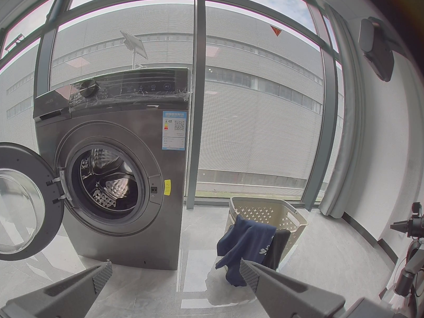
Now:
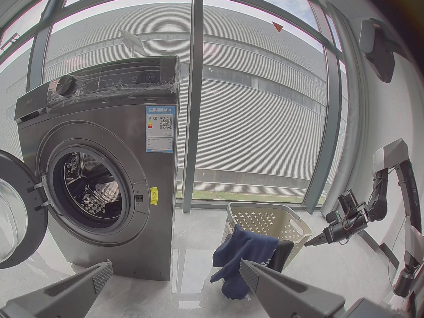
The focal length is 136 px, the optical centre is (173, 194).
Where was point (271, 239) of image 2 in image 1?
[269, 227]
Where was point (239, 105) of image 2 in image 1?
[239, 107]
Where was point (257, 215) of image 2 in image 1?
[257, 209]
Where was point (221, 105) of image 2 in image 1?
[222, 107]
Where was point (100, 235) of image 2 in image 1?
[113, 226]
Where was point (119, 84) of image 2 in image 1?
[140, 91]
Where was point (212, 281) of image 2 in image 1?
[216, 267]
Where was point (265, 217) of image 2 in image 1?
[264, 211]
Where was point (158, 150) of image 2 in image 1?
[172, 148]
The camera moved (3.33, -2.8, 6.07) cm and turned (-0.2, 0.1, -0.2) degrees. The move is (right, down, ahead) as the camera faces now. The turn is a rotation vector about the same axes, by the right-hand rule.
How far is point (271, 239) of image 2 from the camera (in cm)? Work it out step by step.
Match in image 1: (269, 227)
Lens distortion: too large to triangulate
Estimated depth ≈ 39.3 cm
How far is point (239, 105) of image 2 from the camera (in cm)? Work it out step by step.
Match in image 1: (239, 107)
Lens distortion: too large to triangulate
Estimated depth ≈ 89.9 cm
